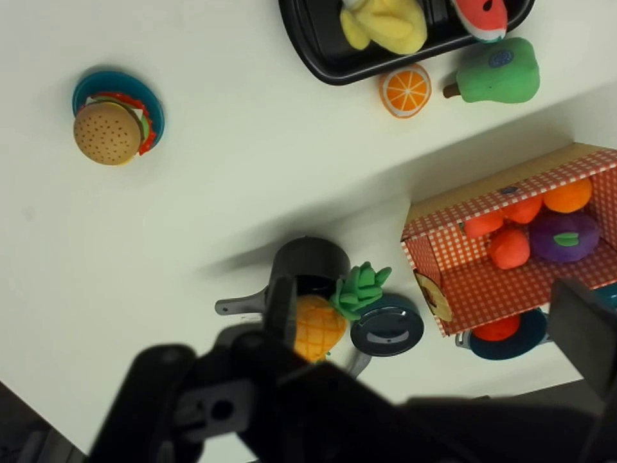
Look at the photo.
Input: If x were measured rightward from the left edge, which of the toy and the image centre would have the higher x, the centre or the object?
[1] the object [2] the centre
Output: [1]
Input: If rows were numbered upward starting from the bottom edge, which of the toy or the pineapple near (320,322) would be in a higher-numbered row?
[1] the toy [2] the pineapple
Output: [1]
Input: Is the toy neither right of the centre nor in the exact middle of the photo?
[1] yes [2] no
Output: [2]
